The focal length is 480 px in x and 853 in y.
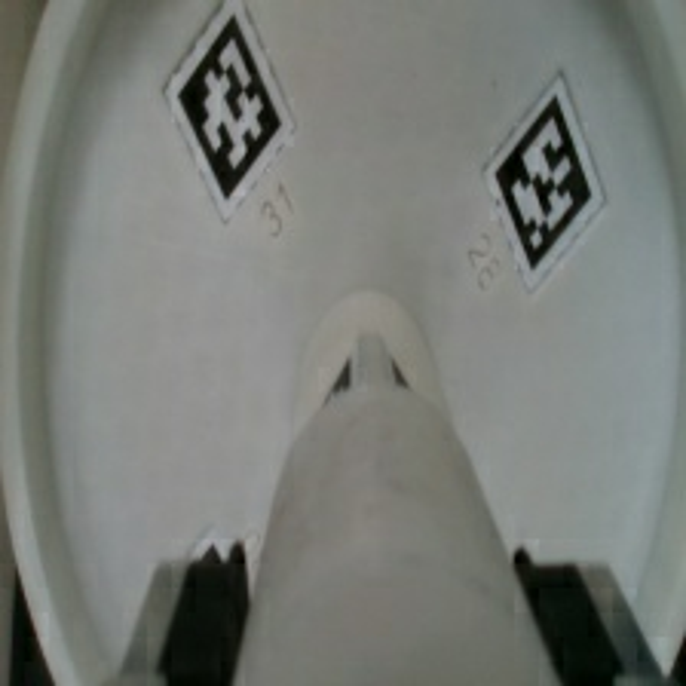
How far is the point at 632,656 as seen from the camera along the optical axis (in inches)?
2.77

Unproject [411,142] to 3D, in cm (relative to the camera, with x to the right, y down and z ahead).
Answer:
(1.8, -3.1, 13.4)

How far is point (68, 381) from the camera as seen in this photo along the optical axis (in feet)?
0.458

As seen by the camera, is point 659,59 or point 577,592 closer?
point 577,592

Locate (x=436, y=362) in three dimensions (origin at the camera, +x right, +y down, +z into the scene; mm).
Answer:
(26, 4, 144)

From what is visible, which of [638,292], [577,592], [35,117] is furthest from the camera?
[638,292]

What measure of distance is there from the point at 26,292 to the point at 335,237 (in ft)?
0.267

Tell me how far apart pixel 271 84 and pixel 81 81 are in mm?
48

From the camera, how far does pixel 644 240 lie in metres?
0.137

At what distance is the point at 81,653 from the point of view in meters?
0.151

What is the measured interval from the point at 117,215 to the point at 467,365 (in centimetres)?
10.2

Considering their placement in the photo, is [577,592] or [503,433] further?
[503,433]

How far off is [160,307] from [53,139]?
35mm

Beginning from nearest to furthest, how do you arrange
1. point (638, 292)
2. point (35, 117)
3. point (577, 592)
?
point (577, 592) → point (35, 117) → point (638, 292)

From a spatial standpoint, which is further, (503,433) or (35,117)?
(503,433)

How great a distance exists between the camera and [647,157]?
13.4 centimetres

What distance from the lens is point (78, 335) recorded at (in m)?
0.138

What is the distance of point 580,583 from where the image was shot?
0.080 m

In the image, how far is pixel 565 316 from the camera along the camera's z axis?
14.2 centimetres

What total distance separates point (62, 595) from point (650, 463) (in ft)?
0.588

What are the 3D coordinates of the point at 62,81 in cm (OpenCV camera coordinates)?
(-7.0, -3.6, 12.0)

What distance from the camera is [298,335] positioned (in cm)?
14.1

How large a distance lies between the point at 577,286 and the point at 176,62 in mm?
117
